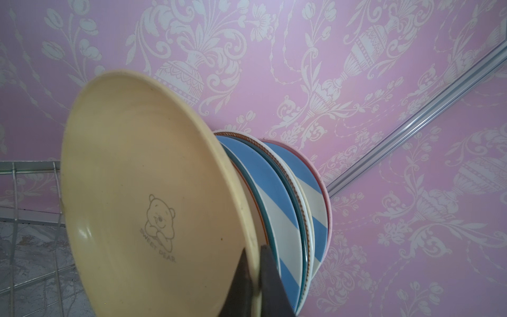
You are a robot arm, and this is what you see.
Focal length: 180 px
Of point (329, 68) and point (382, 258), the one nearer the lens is point (329, 68).
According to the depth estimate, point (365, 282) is 53.3 centimeters from the camera.
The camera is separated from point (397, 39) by 38.2 centimeters.
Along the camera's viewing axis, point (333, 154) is 57.2 centimeters out.
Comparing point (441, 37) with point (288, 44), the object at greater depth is point (441, 37).
